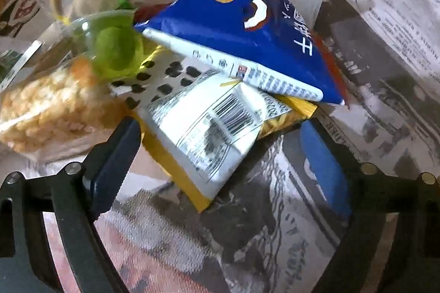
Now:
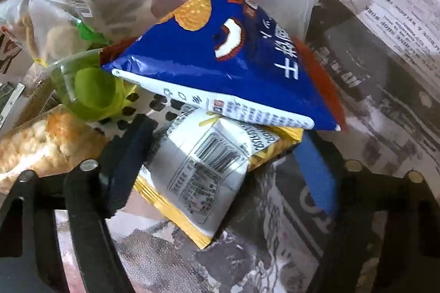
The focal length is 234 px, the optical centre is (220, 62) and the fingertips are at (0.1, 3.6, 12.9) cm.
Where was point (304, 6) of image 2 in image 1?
out of view
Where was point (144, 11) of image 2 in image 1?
out of view
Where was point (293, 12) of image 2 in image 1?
[304, 4]
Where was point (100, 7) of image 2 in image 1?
out of view
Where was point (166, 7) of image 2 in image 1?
out of view
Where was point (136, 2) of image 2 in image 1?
out of view
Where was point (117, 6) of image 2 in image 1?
out of view
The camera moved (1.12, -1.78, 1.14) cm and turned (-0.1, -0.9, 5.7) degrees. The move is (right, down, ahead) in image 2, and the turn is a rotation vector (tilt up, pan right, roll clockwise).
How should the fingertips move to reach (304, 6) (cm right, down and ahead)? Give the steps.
In image 1: out of view, so can't triangulate
Depth by eye ≈ 13.9 cm
Right of the camera ≈ 5.4 cm
Down from the camera ≈ -3.6 cm
From the fingertips = (right, down, depth) - fingertips = (5.4, -3.6, 13.9) - (0.1, 3.6, 12.9) = (5.3, -7.2, 1.0) cm
Is that point where the fingertips would close? no
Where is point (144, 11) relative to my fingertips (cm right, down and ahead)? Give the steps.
In image 1: out of view, so can't triangulate
Depth by eye ≈ 15.2 cm
Right of the camera ≈ -5.2 cm
Down from the camera ≈ -3.5 cm
From the fingertips = (right, down, depth) - fingertips = (-5.2, -3.5, 15.2) - (0.1, 3.6, 12.9) = (-5.3, -7.1, 2.3) cm
Is that point where the fingertips would close? no
